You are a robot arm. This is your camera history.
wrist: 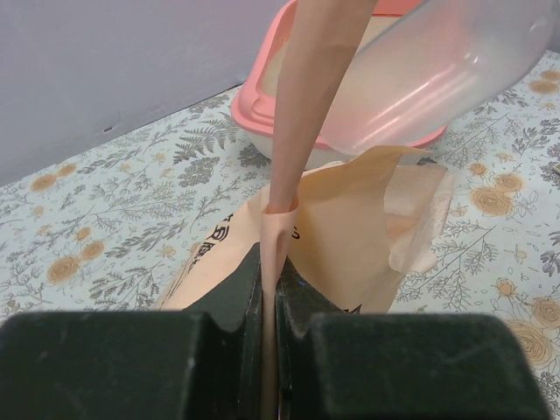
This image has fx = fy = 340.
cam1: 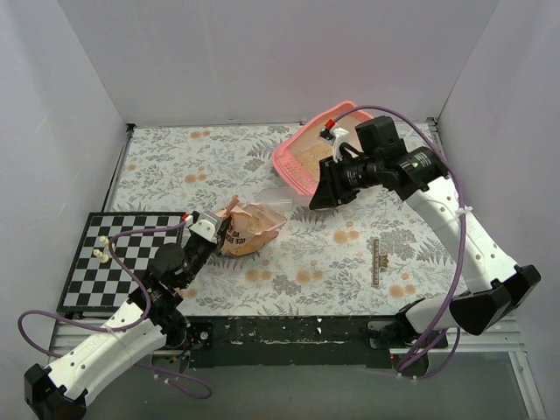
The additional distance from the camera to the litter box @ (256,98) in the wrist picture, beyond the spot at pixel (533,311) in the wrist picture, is 11.7 centimetres.
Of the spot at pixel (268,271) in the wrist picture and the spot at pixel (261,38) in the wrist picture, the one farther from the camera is the spot at pixel (261,38) in the wrist picture.
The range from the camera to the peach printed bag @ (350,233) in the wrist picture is 13.7 centimetres.
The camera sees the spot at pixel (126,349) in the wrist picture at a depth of 3.1 centimetres.
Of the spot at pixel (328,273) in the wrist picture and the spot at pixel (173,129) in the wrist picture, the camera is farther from the spot at pixel (173,129) in the wrist picture.
